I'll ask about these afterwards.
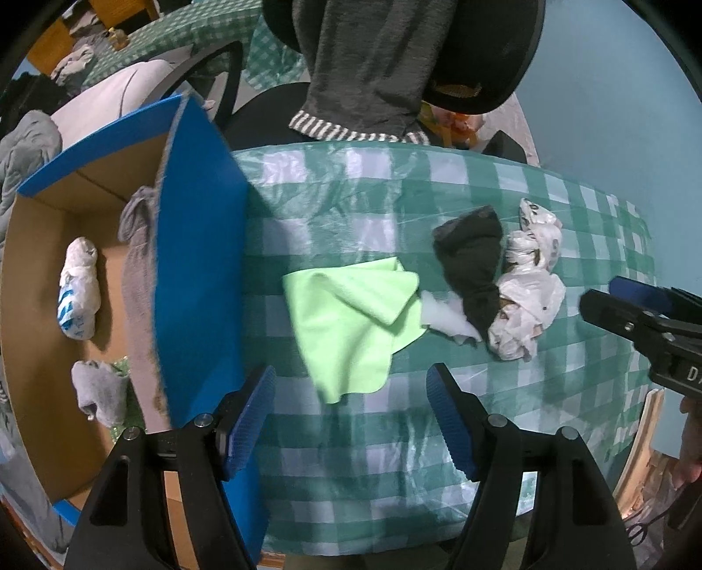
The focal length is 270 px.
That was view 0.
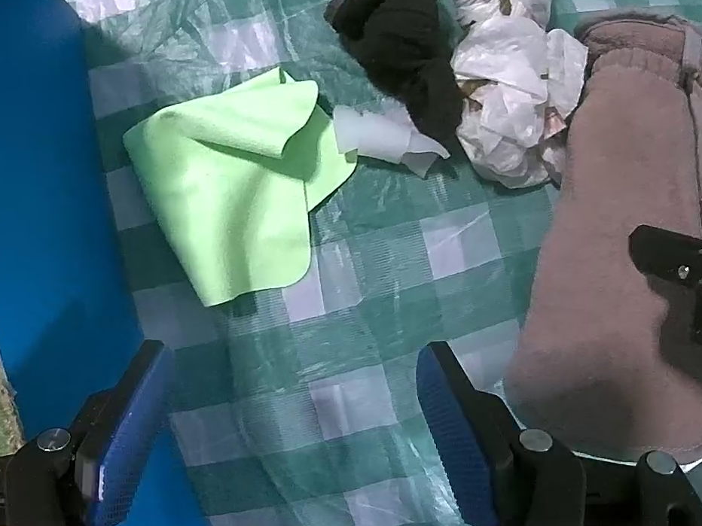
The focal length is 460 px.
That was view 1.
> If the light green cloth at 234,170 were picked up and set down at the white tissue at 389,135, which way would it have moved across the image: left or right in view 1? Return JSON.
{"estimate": "right"}
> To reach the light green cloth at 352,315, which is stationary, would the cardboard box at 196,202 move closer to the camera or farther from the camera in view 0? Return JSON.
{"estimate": "farther"}
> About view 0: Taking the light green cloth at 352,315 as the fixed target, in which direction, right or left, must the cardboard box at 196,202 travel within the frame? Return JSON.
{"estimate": "right"}
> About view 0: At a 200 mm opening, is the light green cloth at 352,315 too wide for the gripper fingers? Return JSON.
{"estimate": false}
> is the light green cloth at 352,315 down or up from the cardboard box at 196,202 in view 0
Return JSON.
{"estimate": "down"}
